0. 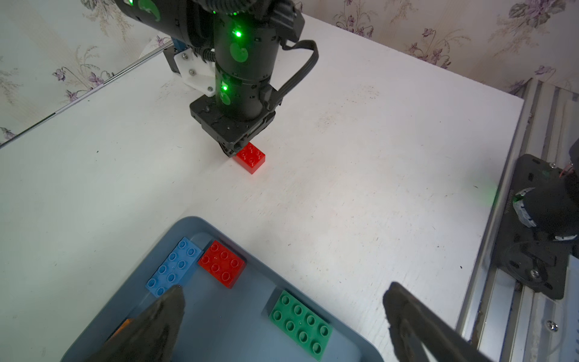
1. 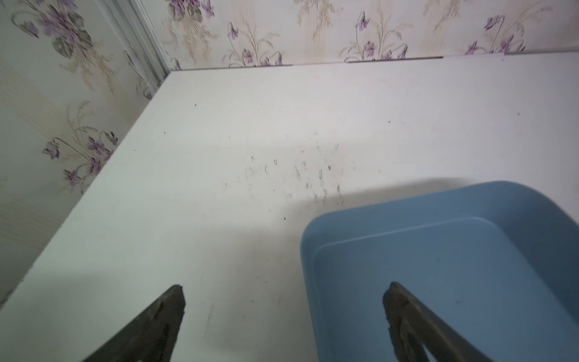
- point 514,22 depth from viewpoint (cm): 35
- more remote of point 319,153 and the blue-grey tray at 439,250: point 319,153
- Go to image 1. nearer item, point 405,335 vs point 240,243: point 405,335
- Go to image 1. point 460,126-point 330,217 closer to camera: point 330,217
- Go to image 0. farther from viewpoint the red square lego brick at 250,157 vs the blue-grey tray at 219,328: red square lego brick
